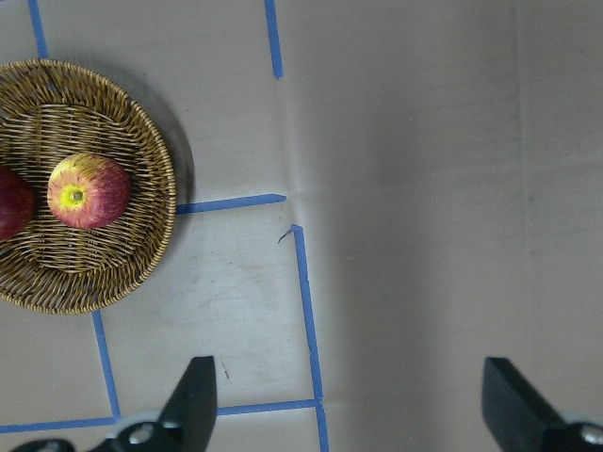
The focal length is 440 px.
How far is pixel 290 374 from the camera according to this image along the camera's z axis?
0.48 metres

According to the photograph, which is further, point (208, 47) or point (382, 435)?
point (382, 435)

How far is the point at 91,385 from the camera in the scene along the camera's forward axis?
489 millimetres

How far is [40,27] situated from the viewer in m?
0.44

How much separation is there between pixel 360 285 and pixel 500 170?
18.6 centimetres

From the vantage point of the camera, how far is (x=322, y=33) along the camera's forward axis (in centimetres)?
42.9

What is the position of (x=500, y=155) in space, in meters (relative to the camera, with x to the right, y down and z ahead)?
(0.197, -0.070, 0.441)

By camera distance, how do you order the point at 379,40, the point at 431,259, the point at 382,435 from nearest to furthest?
the point at 379,40
the point at 431,259
the point at 382,435

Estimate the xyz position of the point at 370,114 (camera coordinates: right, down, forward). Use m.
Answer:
(0.065, -0.111, 0.438)

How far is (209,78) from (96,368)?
340 mm

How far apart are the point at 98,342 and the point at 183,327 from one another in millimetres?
97

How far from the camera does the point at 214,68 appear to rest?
437mm

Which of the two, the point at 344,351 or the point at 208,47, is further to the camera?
the point at 344,351

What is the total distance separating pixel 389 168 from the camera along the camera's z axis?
0.45 m

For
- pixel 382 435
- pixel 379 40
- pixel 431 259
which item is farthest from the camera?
pixel 382 435

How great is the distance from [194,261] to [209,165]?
0.10 metres

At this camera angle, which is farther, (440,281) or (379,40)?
(440,281)

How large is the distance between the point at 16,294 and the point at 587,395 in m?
0.62

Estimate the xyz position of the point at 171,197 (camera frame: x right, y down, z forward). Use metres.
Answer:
(-0.131, -0.027, 0.424)

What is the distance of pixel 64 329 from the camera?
480 mm

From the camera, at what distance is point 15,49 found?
1.443 feet

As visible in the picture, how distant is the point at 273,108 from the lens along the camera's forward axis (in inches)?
17.34

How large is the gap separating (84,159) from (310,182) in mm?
213
